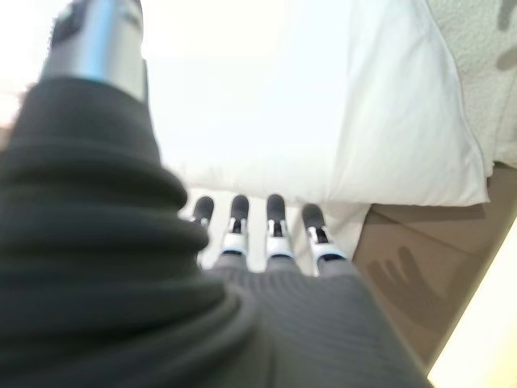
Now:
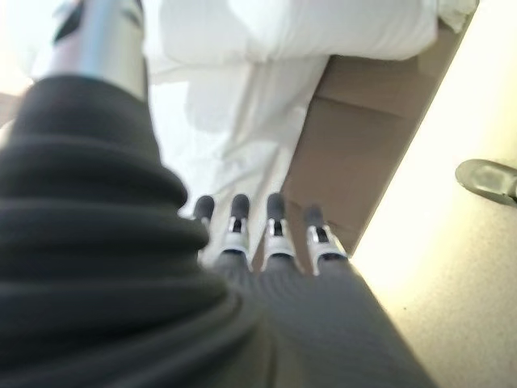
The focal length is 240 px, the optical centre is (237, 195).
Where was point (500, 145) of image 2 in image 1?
out of view
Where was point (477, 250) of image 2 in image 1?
out of view
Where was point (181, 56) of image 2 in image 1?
[253, 194]
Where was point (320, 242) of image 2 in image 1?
on the gripper
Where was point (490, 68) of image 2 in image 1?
out of view
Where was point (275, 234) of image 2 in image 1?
on the gripper
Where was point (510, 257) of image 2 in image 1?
out of view
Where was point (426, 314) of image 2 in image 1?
out of view
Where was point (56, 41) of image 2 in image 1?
on the gripper
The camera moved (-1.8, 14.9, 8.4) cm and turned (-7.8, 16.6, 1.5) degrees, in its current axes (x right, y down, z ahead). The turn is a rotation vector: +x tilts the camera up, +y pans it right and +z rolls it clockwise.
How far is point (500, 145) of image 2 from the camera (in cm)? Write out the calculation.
Same point in image 1: out of view, so can't triangulate
Depth ~ 41.5 cm
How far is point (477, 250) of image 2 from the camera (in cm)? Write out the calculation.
Same point in image 1: out of view, so can't triangulate
Depth ~ 44.3 cm
